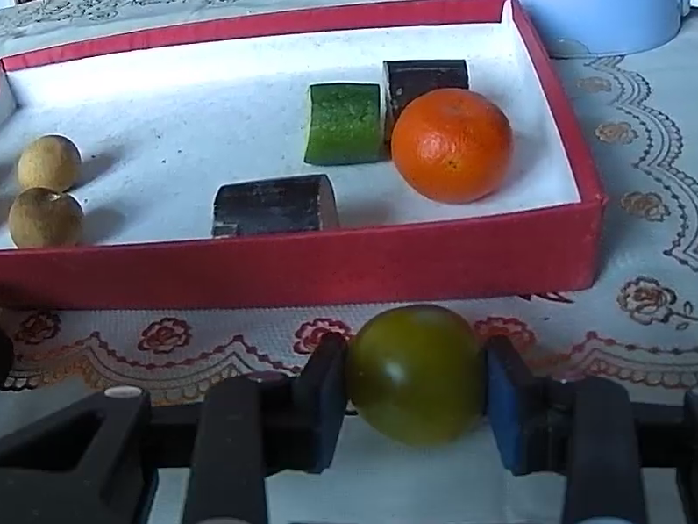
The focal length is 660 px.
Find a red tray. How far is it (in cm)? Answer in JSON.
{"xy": [168, 114], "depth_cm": 32.0}
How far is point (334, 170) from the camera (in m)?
0.260
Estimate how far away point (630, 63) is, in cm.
33.6
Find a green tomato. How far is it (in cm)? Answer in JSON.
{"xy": [416, 384], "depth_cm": 12.5}
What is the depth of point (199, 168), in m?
0.273
